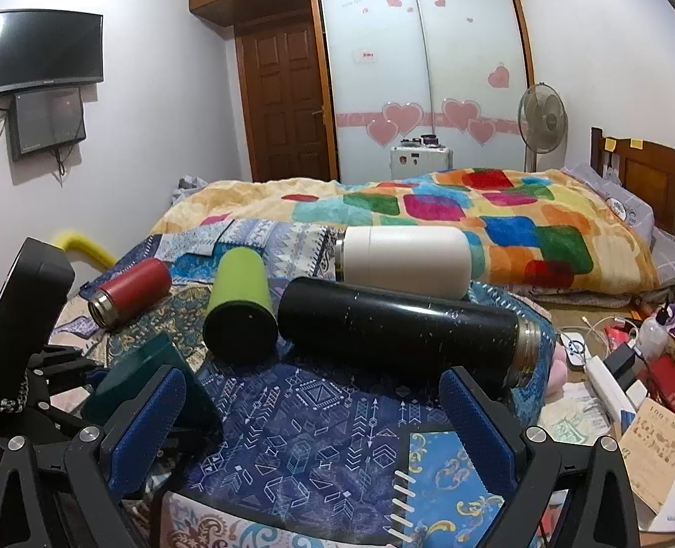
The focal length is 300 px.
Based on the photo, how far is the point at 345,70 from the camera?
5.938ft

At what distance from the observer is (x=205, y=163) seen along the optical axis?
2155 mm

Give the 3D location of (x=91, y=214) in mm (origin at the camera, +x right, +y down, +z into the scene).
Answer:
(-1194, -313, 1109)

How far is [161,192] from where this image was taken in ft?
5.428

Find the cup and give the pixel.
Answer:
(148, 378)

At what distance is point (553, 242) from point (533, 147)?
119.0 cm

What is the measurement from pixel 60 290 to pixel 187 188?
197.7 cm

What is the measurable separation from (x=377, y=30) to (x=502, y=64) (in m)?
0.920

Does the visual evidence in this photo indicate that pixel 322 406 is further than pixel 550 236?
No

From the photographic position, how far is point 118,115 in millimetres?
1193

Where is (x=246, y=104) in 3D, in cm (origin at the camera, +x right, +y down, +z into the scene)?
(-83.9, -165.0, 251.6)

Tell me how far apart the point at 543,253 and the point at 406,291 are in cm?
52.0

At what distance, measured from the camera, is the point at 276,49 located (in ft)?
7.355

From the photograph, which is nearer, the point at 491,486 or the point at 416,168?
the point at 491,486

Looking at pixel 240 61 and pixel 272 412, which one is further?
pixel 240 61

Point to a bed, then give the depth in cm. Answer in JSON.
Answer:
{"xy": [467, 211], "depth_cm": 76.4}

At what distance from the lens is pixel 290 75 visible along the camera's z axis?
235.6cm

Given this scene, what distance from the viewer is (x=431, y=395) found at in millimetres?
212

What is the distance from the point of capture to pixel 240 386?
0.228m
